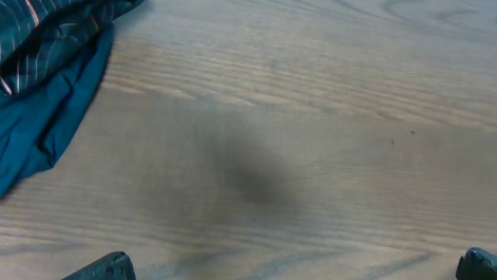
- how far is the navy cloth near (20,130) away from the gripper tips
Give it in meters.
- About 0.349 m.
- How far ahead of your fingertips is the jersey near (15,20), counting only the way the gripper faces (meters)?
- About 0.239 m.
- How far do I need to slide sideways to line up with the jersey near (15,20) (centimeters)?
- Left: 24.2 cm.
